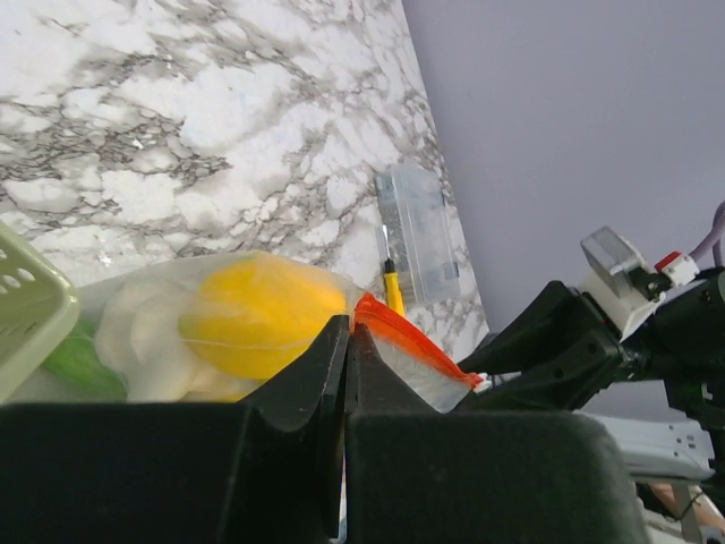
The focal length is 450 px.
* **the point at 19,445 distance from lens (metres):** 0.032
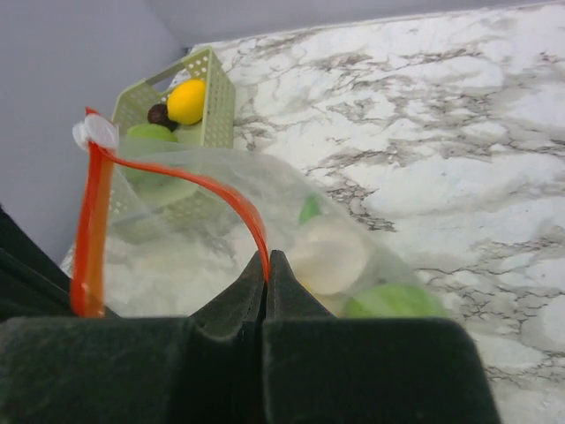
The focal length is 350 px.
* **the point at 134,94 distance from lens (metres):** 0.625
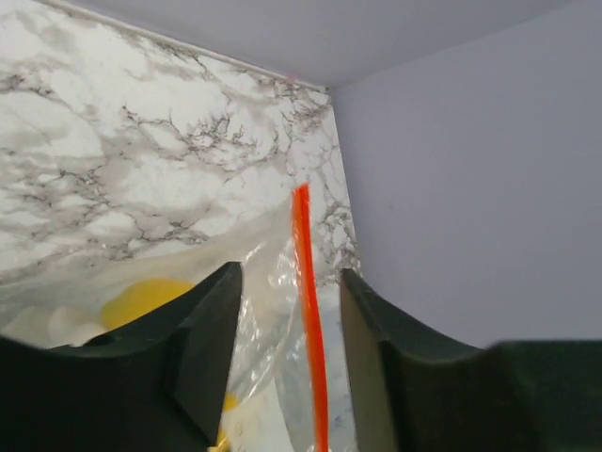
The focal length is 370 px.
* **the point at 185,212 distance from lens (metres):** 0.402
